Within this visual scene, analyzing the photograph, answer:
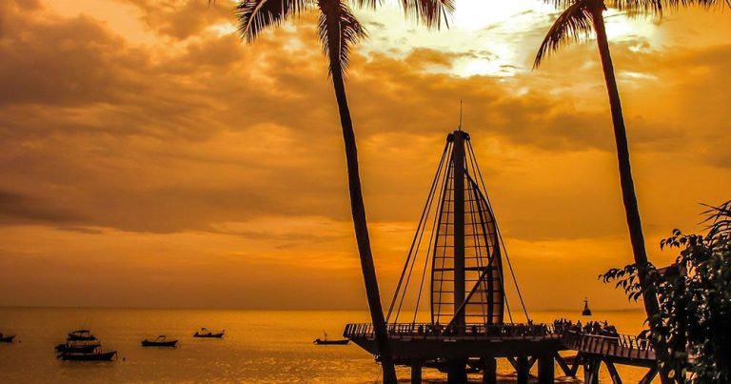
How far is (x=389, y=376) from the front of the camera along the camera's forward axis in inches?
959

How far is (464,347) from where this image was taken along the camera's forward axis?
51.2 m

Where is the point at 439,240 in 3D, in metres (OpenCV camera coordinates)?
(5.60, 3.69, 63.75)

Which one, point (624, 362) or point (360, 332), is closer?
point (624, 362)

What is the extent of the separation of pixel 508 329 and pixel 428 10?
1323 inches

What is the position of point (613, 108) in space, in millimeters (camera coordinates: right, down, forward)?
(6940, -2344, 23500)

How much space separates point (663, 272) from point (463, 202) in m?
44.9

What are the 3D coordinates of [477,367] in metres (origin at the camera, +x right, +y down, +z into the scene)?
(9.85, 15.42, 73.94)

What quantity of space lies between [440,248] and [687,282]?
51481 mm

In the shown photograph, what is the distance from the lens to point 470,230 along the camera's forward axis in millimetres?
61062

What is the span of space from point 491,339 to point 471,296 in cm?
751

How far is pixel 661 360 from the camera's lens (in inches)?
504

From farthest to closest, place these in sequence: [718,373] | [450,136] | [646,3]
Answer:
[450,136] → [646,3] → [718,373]

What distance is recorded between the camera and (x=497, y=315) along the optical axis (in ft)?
203

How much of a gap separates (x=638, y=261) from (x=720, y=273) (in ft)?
35.4

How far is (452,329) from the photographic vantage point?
52312 mm

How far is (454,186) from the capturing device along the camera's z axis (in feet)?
194

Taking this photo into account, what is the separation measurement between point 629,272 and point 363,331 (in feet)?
132

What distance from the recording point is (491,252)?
62469 millimetres

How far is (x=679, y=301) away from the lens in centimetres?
1246

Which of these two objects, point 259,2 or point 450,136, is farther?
point 450,136

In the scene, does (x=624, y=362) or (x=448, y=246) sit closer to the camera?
(x=624, y=362)

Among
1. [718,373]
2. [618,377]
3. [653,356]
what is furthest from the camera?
[618,377]
